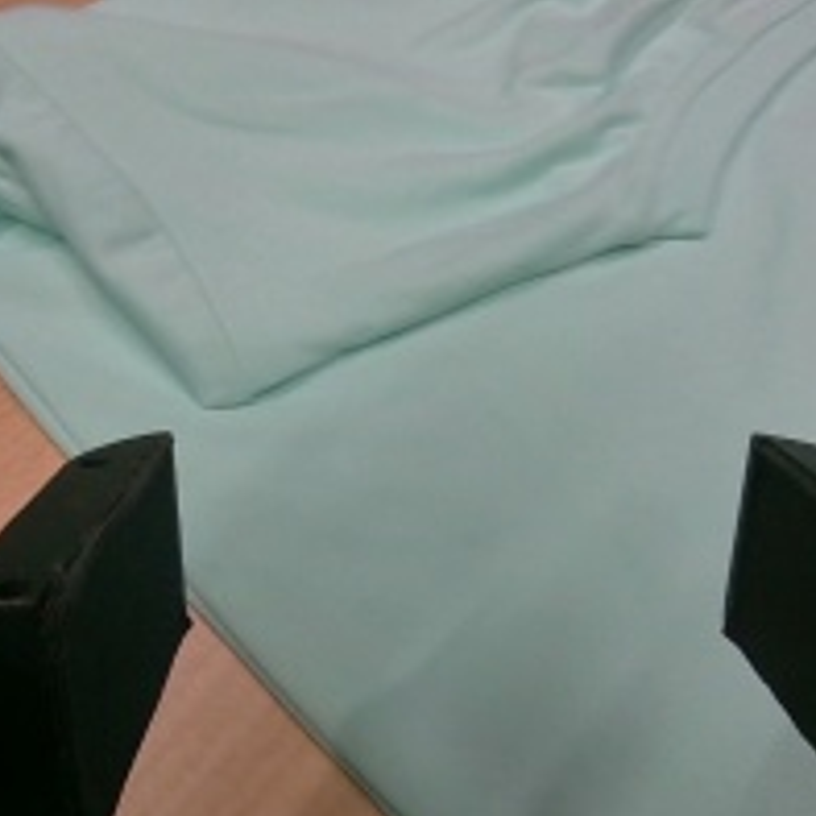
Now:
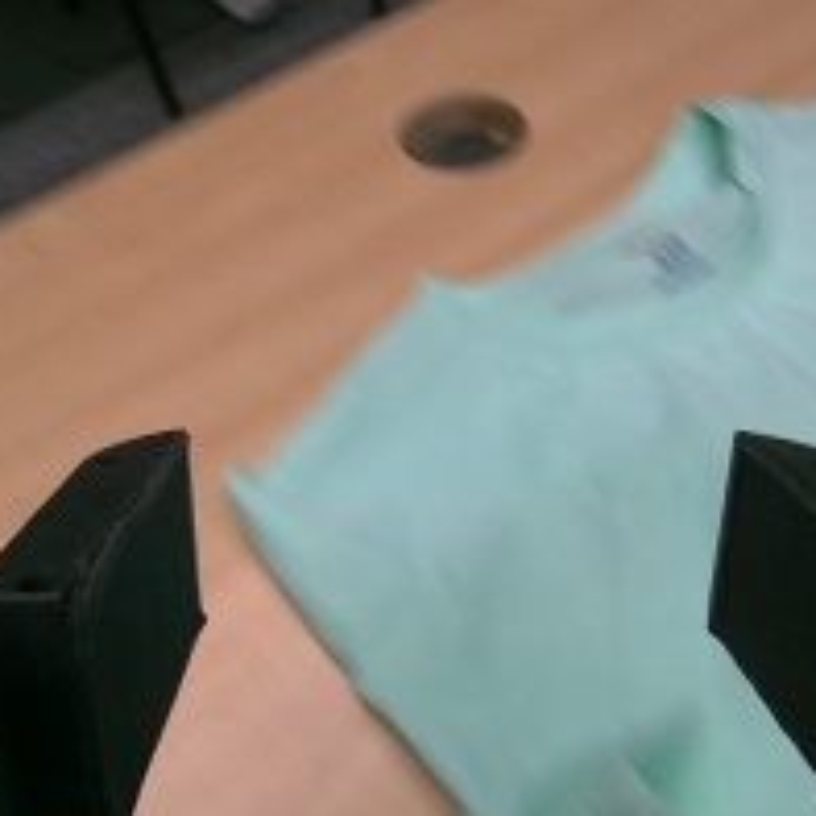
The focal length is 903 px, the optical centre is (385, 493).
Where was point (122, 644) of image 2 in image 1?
on the gripper
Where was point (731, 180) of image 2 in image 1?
out of view
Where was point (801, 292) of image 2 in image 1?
out of view
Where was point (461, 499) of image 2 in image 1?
out of view
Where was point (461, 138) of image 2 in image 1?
out of view
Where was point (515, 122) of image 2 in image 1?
out of view
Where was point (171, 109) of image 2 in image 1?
out of view
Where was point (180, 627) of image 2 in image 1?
on the gripper
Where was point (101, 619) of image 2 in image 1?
on the gripper
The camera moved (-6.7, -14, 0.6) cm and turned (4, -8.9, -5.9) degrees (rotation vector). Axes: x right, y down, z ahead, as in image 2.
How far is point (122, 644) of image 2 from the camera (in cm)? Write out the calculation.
Match in image 1: it moves with the camera, so can't triangulate
Depth by eye ≈ 7.8 cm
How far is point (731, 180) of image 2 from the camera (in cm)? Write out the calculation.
Match in image 1: out of view, so can't triangulate
Depth by eye ≈ 31.9 cm
